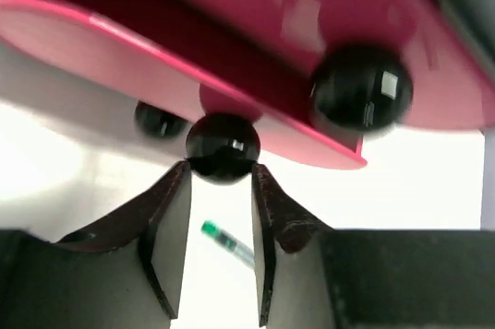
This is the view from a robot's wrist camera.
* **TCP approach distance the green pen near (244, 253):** 19 mm
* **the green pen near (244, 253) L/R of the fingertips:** Right
